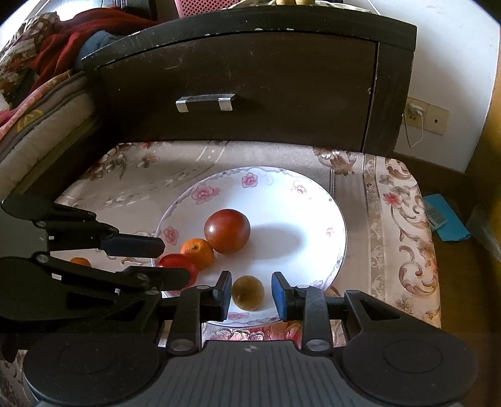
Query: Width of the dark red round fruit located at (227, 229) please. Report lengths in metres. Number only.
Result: 0.042
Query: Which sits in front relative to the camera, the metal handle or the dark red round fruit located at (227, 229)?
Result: dark red round fruit
